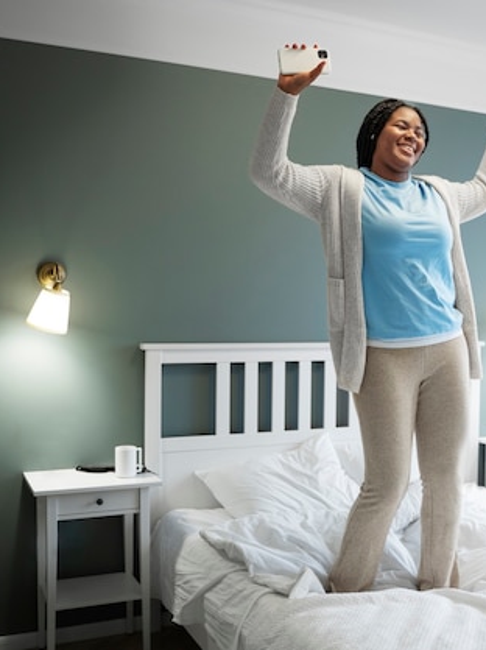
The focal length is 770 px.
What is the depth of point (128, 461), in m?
2.668
